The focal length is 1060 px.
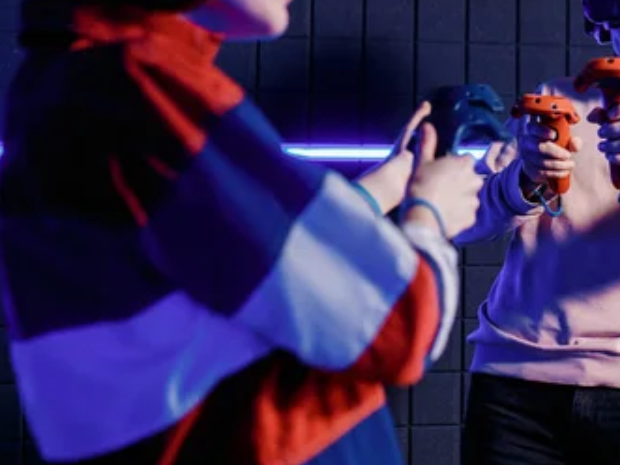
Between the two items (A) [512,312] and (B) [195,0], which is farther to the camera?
(A) [512,312]

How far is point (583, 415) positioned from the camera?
5.91ft

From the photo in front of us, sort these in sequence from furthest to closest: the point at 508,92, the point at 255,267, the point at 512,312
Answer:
the point at 508,92 → the point at 512,312 → the point at 255,267

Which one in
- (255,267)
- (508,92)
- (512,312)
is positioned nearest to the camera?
(255,267)

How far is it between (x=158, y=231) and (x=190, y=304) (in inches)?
2.7

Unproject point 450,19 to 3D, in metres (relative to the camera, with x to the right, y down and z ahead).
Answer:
(0.38, -0.58, 2.84)

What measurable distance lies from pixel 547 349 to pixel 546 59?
4.17ft

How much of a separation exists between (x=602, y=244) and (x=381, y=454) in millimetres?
981

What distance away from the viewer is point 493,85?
2.84 m

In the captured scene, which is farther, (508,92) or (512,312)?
(508,92)

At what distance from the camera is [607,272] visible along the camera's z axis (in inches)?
71.8

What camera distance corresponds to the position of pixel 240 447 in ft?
2.97

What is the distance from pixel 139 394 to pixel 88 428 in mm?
60

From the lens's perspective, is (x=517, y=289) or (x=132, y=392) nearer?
(x=132, y=392)

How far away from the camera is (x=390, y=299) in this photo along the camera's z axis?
867mm

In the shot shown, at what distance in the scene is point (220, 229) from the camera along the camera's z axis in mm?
836

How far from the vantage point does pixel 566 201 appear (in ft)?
6.17

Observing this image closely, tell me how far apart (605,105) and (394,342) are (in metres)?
0.92

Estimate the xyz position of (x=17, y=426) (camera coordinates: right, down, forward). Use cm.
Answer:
(-73, 48, 277)

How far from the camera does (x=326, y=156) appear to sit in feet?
9.17

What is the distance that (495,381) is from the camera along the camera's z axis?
1889 millimetres

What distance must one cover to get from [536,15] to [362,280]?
2178 mm

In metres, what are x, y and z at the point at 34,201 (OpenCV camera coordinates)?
(-0.23, -0.03, 0.90)
